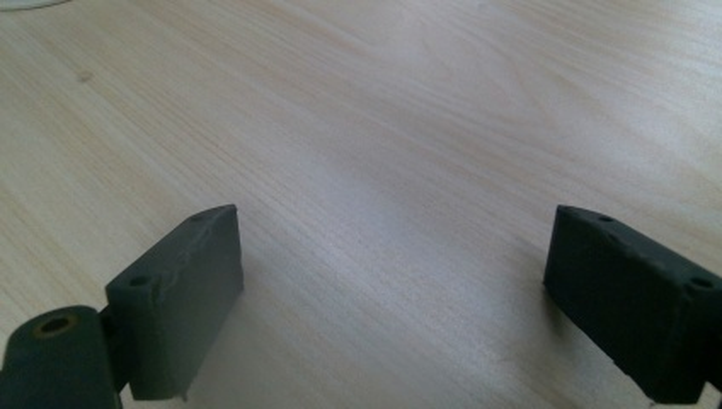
### which is deeper point (412, 389) or point (666, 80)
Point (666, 80)

### what depth is point (375, 196) at
0.115 m

### Say the depth of point (239, 159).
0.122 m

